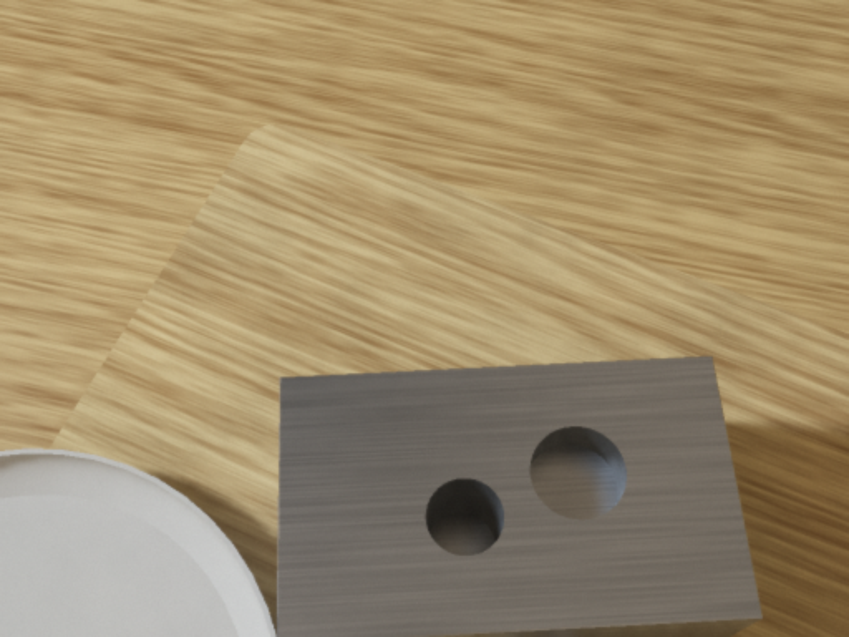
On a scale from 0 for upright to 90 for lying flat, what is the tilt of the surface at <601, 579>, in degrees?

90 deg

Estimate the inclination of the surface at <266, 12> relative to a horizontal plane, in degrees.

0 deg

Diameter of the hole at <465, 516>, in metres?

0.027 m

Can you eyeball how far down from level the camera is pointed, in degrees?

64 deg

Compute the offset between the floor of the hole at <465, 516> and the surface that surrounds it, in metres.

0.046 m

